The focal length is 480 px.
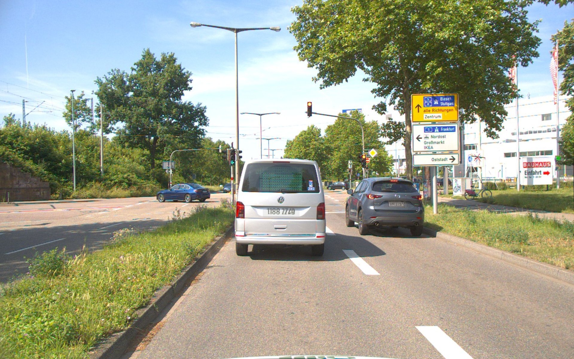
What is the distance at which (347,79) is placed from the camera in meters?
23.1

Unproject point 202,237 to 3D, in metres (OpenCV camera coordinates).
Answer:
(-1.89, 1.23, 10.21)

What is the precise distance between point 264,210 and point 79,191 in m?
44.6

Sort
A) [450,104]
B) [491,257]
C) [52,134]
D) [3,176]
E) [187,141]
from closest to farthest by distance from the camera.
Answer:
[491,257] → [450,104] → [3,176] → [52,134] → [187,141]

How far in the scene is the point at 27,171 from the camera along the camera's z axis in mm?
44768

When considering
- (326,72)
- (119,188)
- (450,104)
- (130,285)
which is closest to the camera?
(130,285)

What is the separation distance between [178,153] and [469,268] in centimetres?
6596

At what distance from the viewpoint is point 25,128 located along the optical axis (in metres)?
49.7

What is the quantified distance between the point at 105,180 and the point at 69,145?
6219mm

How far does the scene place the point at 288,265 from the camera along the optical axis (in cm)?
888

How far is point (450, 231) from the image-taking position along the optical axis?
13700 mm

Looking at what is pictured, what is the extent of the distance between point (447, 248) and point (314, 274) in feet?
15.8

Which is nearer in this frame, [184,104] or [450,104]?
[450,104]

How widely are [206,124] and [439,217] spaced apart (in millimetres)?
65098

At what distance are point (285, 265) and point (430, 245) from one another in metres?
4.66

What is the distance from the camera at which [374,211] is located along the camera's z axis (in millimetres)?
13647

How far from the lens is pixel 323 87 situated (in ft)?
74.7

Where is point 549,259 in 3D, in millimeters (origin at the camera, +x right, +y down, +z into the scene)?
(4646, 1430, 8720)

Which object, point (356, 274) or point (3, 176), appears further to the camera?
point (3, 176)

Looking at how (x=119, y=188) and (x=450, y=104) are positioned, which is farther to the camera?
(x=119, y=188)

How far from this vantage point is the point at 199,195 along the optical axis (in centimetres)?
3681

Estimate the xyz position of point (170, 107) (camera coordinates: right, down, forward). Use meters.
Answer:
(-18.79, -10.19, 74.78)

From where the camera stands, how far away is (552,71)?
4033 centimetres
